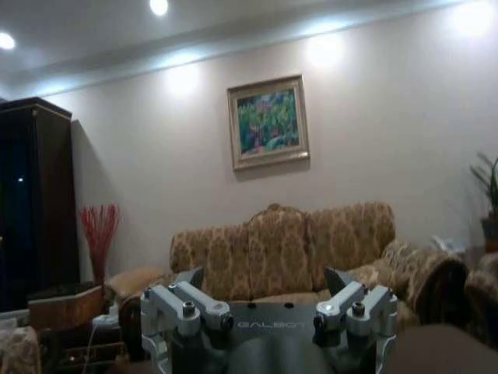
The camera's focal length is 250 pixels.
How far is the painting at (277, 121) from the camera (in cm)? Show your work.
True size ≈ 78.5 cm
Edge pixels: (230, 127), (305, 118)
Size in pixels = √((305 - 230)² + (127 - 118)²) = 76 px
Depth = focal length · true size / size in pixels = 250 · 78.5 / 76 = 258.2 cm
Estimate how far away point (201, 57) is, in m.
2.764
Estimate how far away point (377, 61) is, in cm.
257.3
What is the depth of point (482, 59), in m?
2.463
